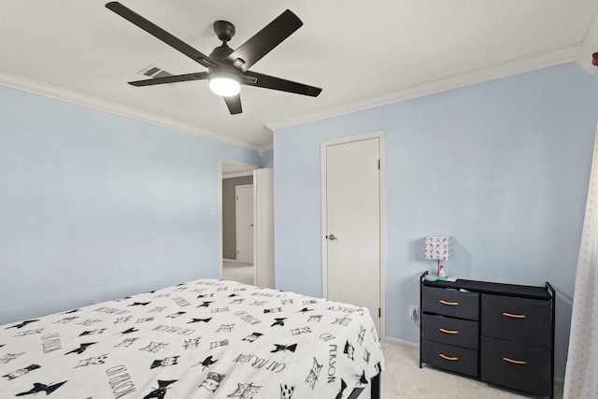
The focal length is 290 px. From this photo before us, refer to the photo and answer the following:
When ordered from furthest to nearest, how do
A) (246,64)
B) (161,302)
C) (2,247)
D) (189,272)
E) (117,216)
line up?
(189,272), (117,216), (2,247), (161,302), (246,64)

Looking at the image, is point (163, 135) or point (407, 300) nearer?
point (407, 300)

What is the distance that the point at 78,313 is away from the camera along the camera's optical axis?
182 centimetres

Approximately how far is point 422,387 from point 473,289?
2.74ft

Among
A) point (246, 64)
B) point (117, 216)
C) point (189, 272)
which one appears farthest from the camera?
point (189, 272)

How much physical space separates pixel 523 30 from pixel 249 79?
1867mm

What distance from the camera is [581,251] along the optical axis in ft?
5.52

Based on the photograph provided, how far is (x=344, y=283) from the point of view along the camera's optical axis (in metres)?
3.24

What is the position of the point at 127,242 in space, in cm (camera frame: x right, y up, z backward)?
(-194, -49, -324)

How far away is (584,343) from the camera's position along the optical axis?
1.65 meters

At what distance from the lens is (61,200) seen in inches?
108

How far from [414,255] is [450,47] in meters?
1.80

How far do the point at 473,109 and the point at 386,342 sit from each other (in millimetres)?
2378

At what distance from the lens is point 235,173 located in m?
7.32

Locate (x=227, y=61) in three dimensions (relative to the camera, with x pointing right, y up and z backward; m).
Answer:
(-0.42, 0.81, -1.67)

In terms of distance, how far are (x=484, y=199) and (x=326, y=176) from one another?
1600 mm

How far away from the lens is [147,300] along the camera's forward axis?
2.08m

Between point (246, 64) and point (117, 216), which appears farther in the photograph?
point (117, 216)

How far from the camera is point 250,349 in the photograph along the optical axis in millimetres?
1315

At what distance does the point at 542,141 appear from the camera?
2262 millimetres

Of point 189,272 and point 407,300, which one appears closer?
point 407,300

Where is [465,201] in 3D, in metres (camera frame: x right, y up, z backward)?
(1.49, -0.02, -2.55)

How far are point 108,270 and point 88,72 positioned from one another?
1.96 metres
